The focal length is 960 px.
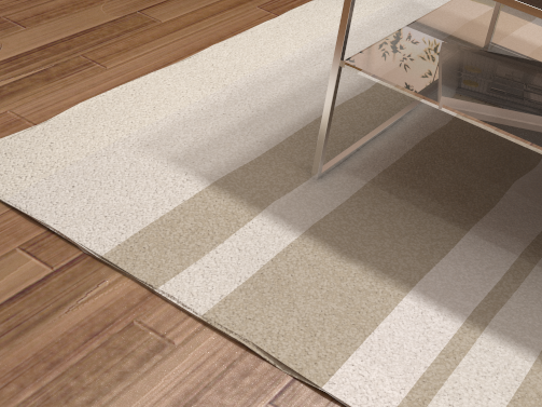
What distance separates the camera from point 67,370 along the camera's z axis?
55.9 inches

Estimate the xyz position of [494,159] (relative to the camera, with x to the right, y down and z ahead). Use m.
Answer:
(0.49, -0.10, 2.07)

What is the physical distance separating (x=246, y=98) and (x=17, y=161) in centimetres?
55

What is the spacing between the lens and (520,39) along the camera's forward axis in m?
1.97

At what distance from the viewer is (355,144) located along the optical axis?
2021 mm

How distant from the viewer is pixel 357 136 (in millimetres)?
2062

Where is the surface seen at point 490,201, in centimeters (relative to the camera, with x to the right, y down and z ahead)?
(45, 0, 193)

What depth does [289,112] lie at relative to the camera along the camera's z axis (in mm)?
2111

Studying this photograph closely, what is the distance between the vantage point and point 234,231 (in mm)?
1730

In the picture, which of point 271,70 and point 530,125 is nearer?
point 530,125

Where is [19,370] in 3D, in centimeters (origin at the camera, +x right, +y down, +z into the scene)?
(-35, 23, 141)

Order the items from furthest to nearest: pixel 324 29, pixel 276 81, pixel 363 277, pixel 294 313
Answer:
pixel 324 29 > pixel 276 81 > pixel 363 277 > pixel 294 313

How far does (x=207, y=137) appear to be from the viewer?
1.98 meters

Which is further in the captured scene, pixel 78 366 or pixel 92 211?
pixel 92 211

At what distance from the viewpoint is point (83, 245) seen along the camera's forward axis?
5.39 feet

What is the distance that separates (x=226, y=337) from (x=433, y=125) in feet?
2.82

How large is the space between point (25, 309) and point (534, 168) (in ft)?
3.70

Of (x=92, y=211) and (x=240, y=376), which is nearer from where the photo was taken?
(x=240, y=376)

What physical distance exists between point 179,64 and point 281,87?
25 cm

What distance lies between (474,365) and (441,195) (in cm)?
48

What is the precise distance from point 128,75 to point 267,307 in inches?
32.0

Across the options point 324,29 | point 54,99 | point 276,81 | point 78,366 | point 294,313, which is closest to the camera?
point 78,366

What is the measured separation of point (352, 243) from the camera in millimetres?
1751
